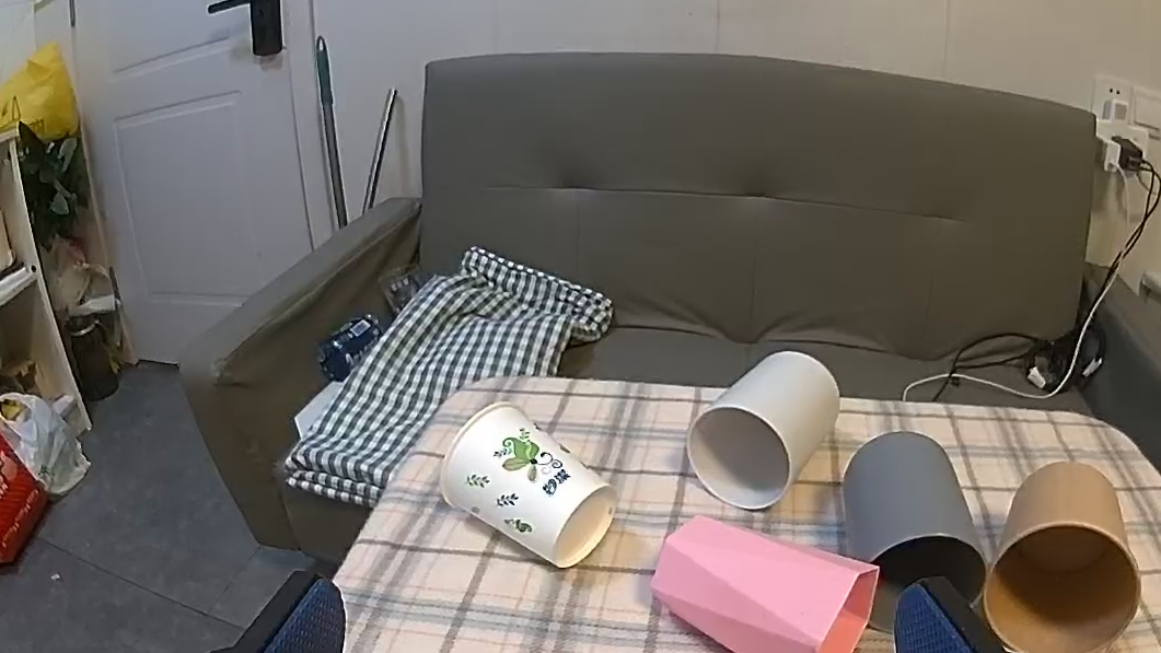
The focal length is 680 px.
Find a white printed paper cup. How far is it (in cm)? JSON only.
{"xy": [511, 477], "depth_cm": 35.1}
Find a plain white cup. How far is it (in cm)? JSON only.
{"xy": [761, 432], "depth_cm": 41.6}
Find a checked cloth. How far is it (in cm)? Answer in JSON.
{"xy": [492, 318], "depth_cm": 98.4}
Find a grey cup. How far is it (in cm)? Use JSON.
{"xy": [906, 516], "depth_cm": 30.4}
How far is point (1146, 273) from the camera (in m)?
1.013
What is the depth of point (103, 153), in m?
1.345
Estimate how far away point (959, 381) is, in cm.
94.8
